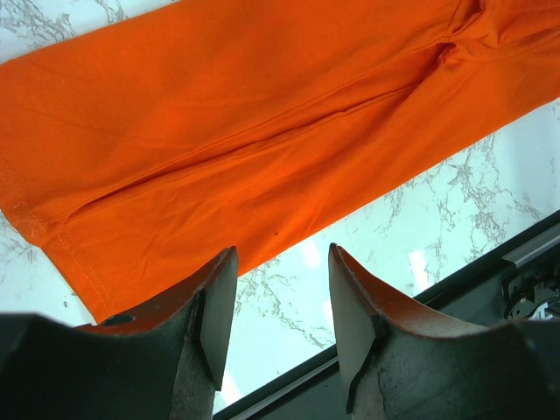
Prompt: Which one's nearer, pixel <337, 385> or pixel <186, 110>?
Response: pixel <186, 110>

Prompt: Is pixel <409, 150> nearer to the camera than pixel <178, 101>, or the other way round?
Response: pixel <178, 101>

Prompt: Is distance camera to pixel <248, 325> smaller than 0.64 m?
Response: yes

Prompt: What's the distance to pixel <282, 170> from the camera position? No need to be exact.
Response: 0.30 m

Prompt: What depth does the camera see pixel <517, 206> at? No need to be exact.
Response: 0.42 m

